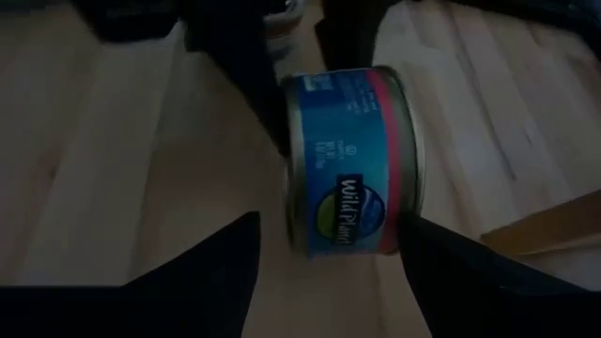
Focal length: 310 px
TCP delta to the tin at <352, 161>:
right 0.6 cm, up 2.3 cm, forward 0.2 cm
